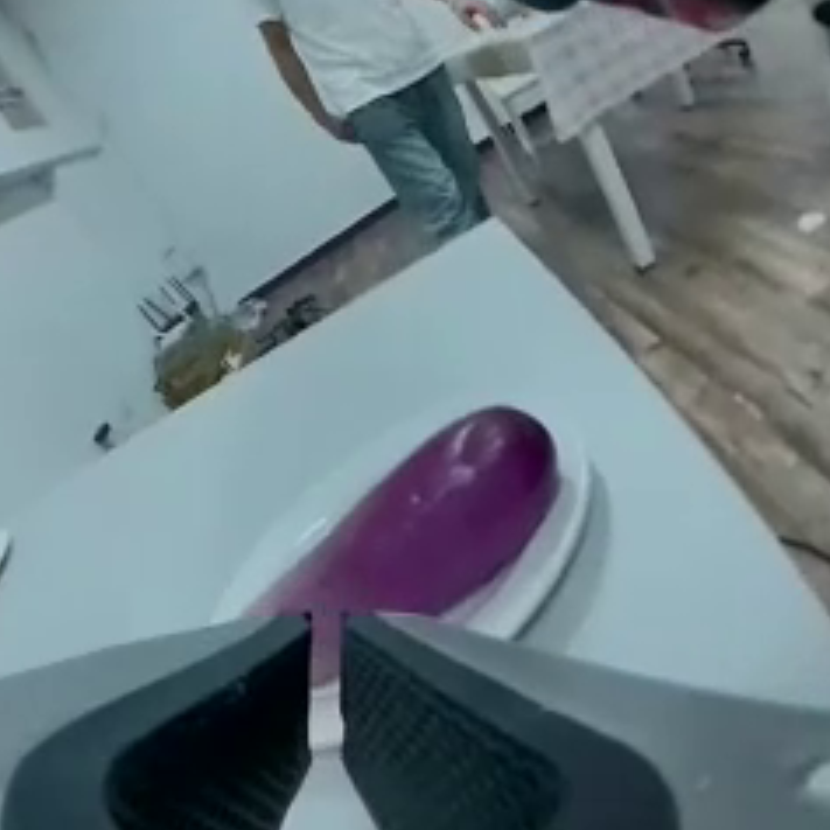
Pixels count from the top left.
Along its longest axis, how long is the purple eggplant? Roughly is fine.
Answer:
84 mm.
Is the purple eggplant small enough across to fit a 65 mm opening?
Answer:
Yes.
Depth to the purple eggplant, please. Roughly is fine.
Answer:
153 mm.
